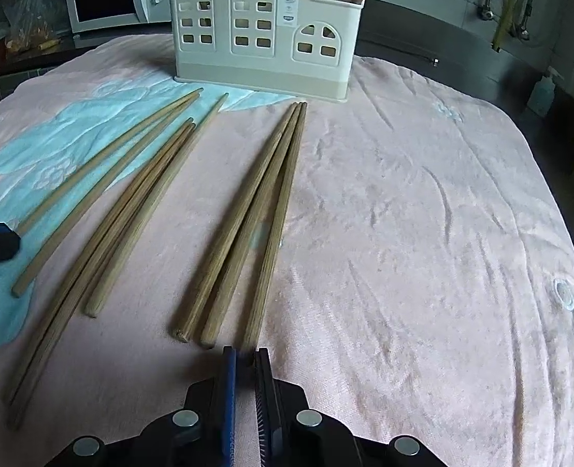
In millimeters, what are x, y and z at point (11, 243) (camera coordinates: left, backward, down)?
(162, -138, 0)

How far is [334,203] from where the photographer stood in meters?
0.19

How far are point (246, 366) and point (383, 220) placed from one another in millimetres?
119

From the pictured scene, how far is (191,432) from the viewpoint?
0.06 m

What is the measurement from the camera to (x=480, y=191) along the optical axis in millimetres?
233

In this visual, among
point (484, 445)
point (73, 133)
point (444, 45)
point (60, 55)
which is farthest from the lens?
point (444, 45)

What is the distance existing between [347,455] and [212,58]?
347 millimetres

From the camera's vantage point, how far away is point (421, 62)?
644 millimetres

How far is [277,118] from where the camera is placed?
263mm

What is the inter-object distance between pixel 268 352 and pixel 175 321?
0.141ft

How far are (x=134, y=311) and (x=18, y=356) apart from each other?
0.220 feet

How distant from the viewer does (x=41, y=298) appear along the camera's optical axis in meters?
0.13

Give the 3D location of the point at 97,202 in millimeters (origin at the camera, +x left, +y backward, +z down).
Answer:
(118, -176, -23)

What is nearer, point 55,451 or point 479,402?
point 55,451

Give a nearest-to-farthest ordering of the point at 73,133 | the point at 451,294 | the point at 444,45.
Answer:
the point at 451,294 → the point at 73,133 → the point at 444,45

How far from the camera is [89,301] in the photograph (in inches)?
4.94

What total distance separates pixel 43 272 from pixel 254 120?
198 millimetres

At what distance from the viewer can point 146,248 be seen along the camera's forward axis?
0.510 feet

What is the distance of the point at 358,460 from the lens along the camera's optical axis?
0.190 ft

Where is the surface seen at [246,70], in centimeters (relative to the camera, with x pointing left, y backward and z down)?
(3.5, -29.9, -17.0)

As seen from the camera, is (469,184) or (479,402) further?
(469,184)

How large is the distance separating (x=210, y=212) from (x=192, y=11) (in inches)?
9.41

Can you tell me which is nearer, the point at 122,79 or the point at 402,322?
the point at 402,322
